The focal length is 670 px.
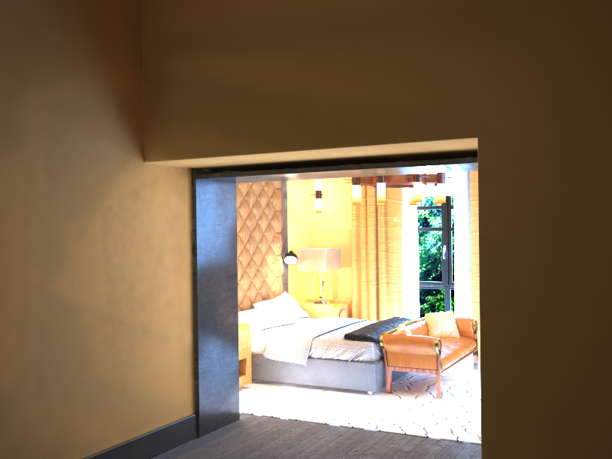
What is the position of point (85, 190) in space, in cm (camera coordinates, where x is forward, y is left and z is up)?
(449, 146, 26)

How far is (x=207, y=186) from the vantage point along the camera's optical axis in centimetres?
560

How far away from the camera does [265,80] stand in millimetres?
4488

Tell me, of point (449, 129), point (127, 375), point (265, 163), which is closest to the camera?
point (449, 129)

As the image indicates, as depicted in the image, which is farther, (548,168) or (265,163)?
(265,163)

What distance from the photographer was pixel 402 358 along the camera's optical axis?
6.67m

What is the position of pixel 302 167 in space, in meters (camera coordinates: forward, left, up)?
(4.99, 0.02, 0.46)

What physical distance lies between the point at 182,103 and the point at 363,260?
4.81 metres

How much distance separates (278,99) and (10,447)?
106 inches

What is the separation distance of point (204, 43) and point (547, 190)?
8.40ft

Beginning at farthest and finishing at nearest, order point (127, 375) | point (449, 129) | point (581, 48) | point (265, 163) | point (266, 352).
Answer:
point (266, 352)
point (265, 163)
point (127, 375)
point (449, 129)
point (581, 48)

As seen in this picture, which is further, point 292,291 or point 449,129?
point 292,291

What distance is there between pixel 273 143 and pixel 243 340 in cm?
312

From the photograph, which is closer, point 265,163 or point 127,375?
point 127,375

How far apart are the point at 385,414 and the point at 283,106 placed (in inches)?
120

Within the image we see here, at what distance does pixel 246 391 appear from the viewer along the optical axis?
6.98 metres

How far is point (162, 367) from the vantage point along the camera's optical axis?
5.13 meters

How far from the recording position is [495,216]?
12.3 ft

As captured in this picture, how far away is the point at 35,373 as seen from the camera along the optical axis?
4120mm

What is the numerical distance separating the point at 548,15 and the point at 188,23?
2.48 m

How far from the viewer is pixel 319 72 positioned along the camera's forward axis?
4.29m

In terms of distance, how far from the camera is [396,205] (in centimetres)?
897

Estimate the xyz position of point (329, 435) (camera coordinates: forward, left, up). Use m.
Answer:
(5.44, -0.19, -1.69)
